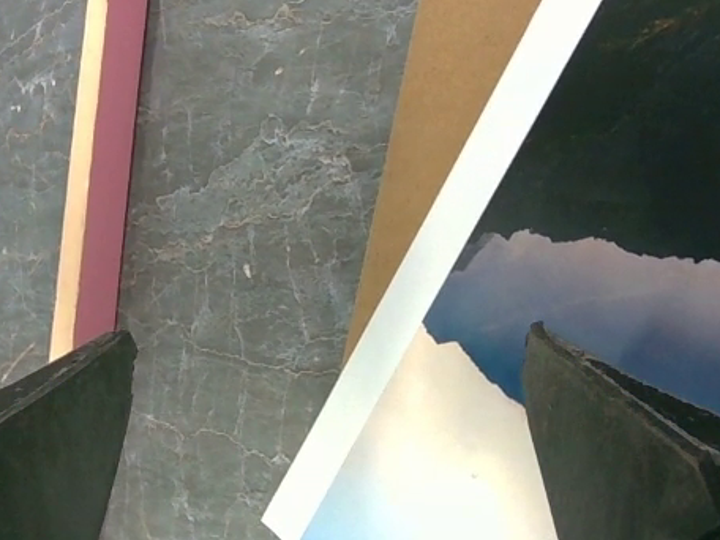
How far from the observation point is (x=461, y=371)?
0.652ft

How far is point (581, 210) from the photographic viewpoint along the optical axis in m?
0.184

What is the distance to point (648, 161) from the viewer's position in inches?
6.94

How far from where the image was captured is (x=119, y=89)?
0.285 m

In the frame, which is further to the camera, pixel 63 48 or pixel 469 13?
pixel 63 48

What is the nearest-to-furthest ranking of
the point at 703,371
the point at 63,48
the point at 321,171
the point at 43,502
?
the point at 43,502 → the point at 703,371 → the point at 321,171 → the point at 63,48

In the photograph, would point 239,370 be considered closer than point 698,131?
No

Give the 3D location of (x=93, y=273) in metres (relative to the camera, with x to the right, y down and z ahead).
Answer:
(-0.111, 0.002, 0.280)

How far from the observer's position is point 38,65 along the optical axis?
340mm

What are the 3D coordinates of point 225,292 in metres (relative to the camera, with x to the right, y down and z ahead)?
(-0.051, 0.009, 0.257)

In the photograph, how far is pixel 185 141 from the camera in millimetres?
275

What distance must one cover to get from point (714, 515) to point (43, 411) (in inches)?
3.53

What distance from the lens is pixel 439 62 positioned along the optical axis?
0.211 m

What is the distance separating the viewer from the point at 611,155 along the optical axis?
7.13 inches

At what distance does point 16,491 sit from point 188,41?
8.91 inches

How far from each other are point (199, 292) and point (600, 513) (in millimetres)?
189

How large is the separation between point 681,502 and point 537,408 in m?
0.057

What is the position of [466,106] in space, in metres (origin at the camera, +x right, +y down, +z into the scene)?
(0.032, -0.049, 0.205)

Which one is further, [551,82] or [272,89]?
[272,89]

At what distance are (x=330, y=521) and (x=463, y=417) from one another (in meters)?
0.058

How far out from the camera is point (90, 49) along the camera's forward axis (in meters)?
0.282

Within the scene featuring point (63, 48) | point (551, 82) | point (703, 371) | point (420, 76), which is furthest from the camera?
point (63, 48)

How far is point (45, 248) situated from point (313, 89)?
168mm
